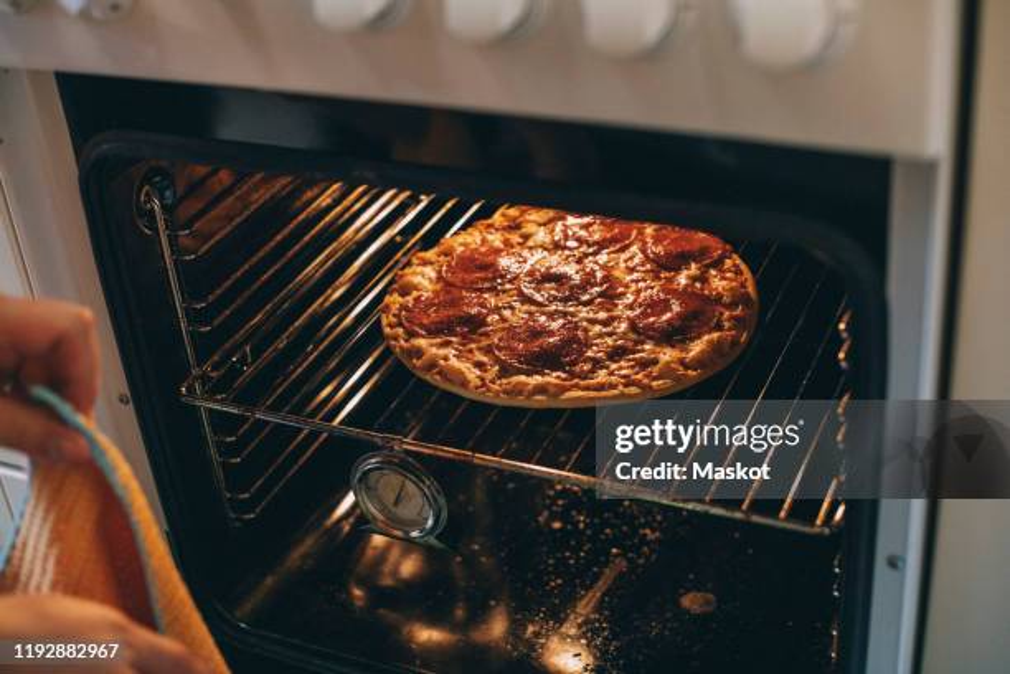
est. length of the metal oven rack near 342,374	0.44 meters
the pepperoni slice near 542,344 estimated length	0.06 meters
the round metal dial on rack near 398,496 real-world length	0.07 meters
